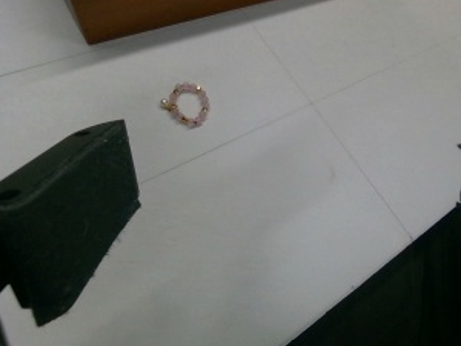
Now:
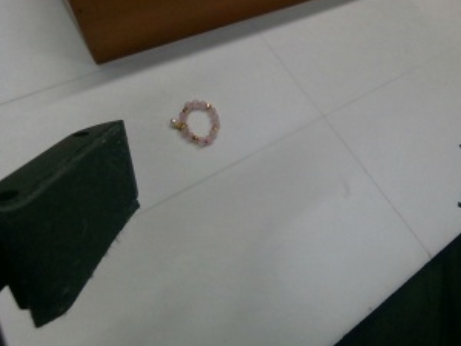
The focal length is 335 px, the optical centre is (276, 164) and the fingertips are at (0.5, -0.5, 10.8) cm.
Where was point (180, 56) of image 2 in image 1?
[172, 40]
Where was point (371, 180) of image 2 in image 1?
[356, 166]
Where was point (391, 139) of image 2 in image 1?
[377, 127]
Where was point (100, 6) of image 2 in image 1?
out of view
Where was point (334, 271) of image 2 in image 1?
[318, 251]
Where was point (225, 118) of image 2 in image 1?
[214, 101]
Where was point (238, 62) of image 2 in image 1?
[229, 48]
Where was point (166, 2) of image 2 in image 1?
out of view
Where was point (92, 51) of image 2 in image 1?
[84, 31]
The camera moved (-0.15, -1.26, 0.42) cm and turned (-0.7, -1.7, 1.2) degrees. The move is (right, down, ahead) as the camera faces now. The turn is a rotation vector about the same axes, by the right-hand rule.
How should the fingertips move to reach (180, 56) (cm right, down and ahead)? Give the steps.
Match in image 1: (172, 40)
Lens distortion: small
Corrected for the turn = (172, 40) rotated by (0.7, 1.7, -1.2) degrees = (180, 39)
Shift in y = 39 - 56 = -17 px
Pixels from centre = 39 - 164 = -125 px
Depth = (focal length · move down - pixels from centre · move ahead) / shift = (335 · (-1.26) - (-125) · 0.42) / (-17) = (-422.1 - (-52.5)) / (-17) = -369.6 / (-17) = 21.7 cm
Right of the camera = (x - centre x) · depth / focal length = (180 - 276) · 21.7 / 335 = -6.2 cm
Down from the camera = (y - centre y) · depth / focal length = (56 - 164) · 21.7 / 335 = -7.0 cm
Offset = (right, down, depth) - fingertips = (-6.2, -7.0, 21.7) - (0.5, -0.5, 10.8) = (-6.7, -6.5, 10.9) cm
Would the fingertips close on that exact spot? no
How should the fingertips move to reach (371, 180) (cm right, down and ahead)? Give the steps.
Match in image 1: (356, 166)
Lens distortion: small
Corrected for the turn = (356, 166) rotated by (0.7, 1.7, -1.2) degrees = (367, 160)
Shift in y = 160 - 180 = -20 px
Pixels from centre = 160 - 164 = -4 px
Depth = (focal length · move down - pixels from centre · move ahead) / shift = (335 · (-1.26) - (-4) · 0.42) / (-20) = (-422.1 - (-1.68)) / (-20) = -420.42 / (-20) = 21.0 cm
Right of the camera = (x - centre x) · depth / focal length = (371 - 276) · 21.0 / 335 = 6.0 cm
Down from the camera = (y - centre y) · depth / focal length = (180 - 164) · 21.0 / 335 = 1.0 cm
Offset = (right, down, depth) - fingertips = (6.0, 1.0, 21.0) - (0.5, -0.5, 10.8) = (5.5, 1.5, 10.2) cm
Would the fingertips close on that exact spot? no
